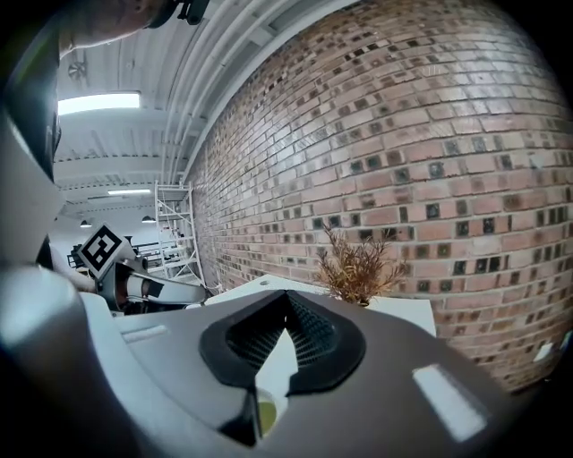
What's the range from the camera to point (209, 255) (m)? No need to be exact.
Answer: 1.60 meters
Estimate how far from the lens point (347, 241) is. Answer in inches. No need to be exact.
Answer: 19 inches
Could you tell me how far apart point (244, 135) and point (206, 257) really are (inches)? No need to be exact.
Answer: 64 inches
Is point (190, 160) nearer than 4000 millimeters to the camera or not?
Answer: yep
